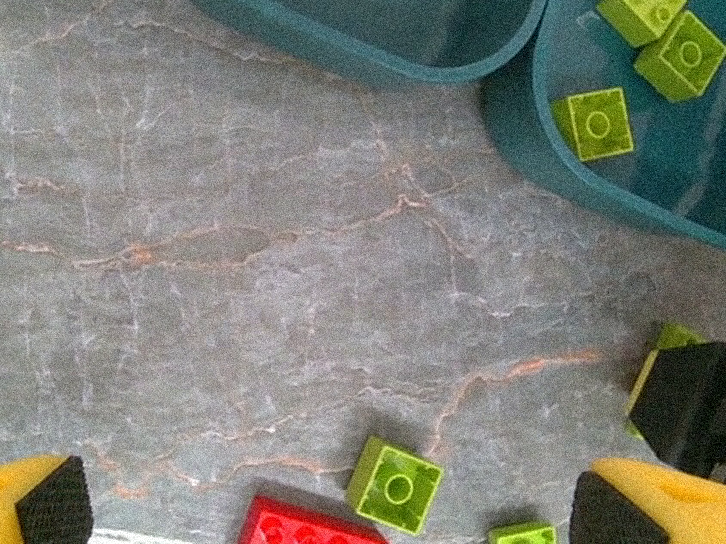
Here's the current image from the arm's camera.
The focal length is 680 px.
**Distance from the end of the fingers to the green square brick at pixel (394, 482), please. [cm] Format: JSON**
{"value_cm": 22.6}

